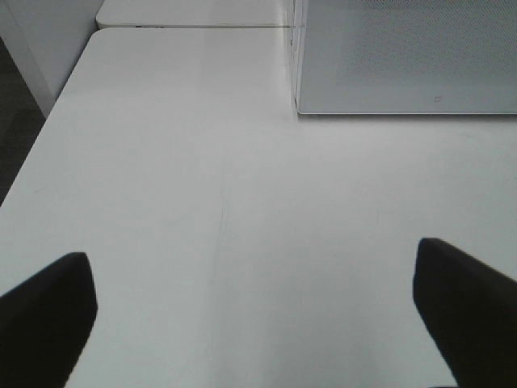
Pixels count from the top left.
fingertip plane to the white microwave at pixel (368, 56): 0.392 metres.
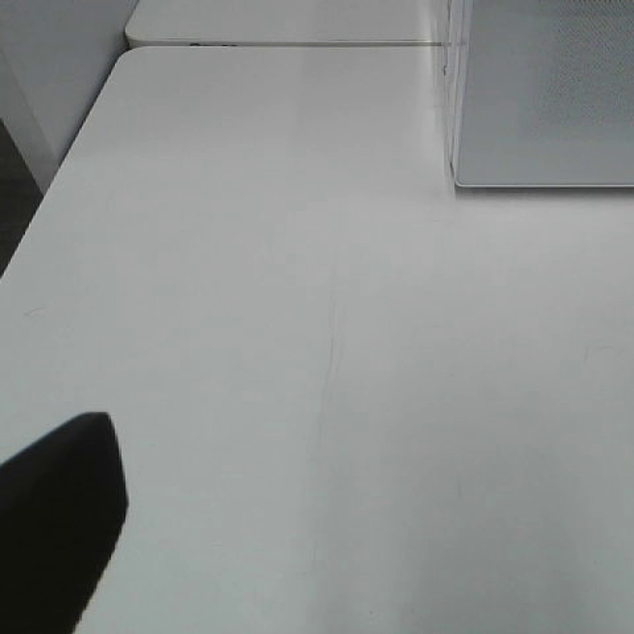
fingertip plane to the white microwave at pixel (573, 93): 0.377 metres.
